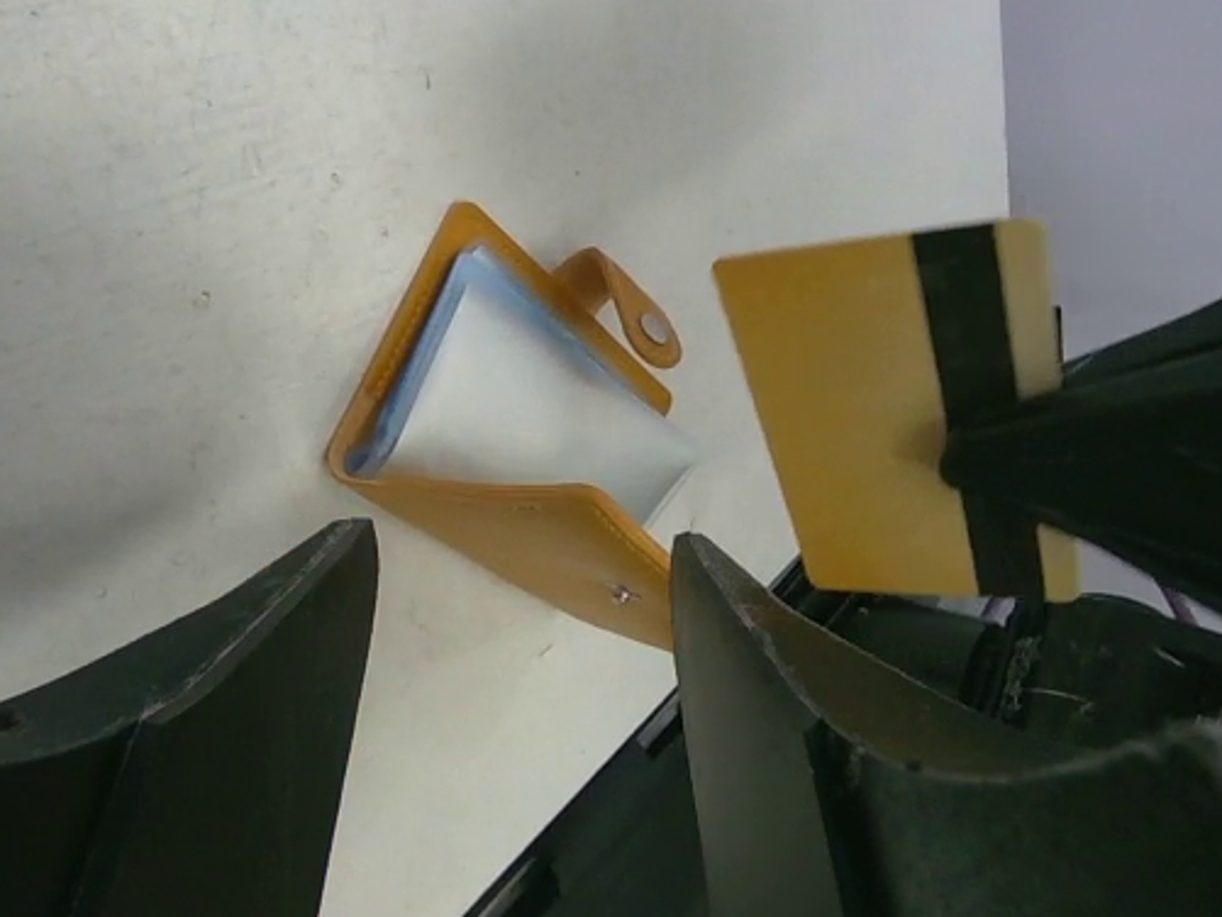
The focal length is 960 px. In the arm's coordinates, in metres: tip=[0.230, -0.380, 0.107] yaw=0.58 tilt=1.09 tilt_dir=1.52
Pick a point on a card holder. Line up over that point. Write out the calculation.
Card holder: pixel (564, 540)
Going straight down, the gripper lands at: (224, 494)
Offset right in the picture: about 0.042 m
Offset up in the picture: about -0.007 m
Picture right, in the arm's axes = (cos(yaw), sin(yaw)) = (cos(0.58), sin(0.58)) = (0.836, 0.548)
Picture up, in the arm's axes = (-sin(yaw), cos(yaw)) = (-0.548, 0.836)
Move = offset right * picture right + offset up * picture up = 0.042 * (0.836, 0.548) + (-0.007) * (-0.548, 0.836) = (0.039, 0.017) m
Target = tip + move = (0.230, -0.380) + (0.039, 0.017) = (0.269, -0.363) m
Distance to move = sqrt(0.039^2 + 0.017^2) = 0.043 m
Already lined up (within 0.02 m)? 0.043 >= 0.02, so no
